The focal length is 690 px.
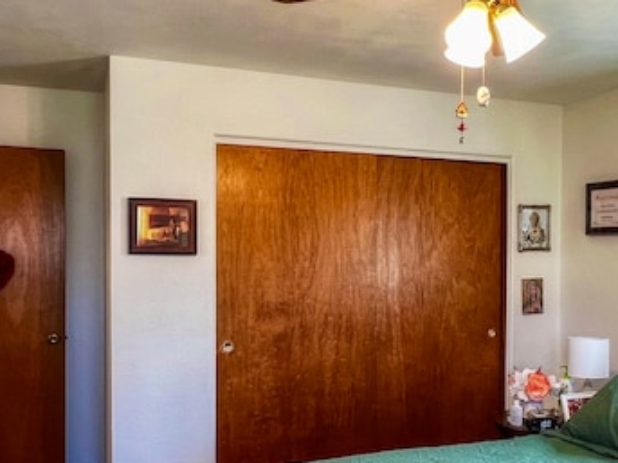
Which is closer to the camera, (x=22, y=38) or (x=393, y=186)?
(x=22, y=38)

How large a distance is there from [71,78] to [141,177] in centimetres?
80

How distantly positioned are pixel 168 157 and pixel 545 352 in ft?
8.14

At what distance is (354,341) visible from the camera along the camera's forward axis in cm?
380

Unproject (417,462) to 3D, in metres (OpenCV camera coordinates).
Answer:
(0.38, 0.81, 2.34)

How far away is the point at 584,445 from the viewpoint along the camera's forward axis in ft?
8.23

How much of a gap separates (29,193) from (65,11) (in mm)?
1408

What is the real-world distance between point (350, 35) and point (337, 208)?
109 centimetres

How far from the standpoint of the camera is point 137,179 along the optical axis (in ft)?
11.3

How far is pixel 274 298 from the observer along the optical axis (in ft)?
12.1

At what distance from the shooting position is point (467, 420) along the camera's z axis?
13.1 feet

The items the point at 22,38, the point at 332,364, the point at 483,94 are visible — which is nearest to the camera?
the point at 483,94

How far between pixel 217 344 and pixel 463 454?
1560 mm

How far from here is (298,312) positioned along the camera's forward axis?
3721 mm

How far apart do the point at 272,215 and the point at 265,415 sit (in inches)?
41.7

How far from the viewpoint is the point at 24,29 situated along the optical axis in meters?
3.06

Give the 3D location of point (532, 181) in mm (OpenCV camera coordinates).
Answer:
(1363, -308, 4092)

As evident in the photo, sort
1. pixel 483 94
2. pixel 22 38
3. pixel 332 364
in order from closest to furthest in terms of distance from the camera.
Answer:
pixel 483 94 → pixel 22 38 → pixel 332 364

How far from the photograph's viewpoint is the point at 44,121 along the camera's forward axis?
4.11 meters

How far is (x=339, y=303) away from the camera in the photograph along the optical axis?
379 cm

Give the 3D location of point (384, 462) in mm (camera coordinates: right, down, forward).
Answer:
(265, 805, 2346)

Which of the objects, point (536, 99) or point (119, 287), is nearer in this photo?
point (119, 287)

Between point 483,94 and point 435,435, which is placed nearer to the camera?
point 483,94
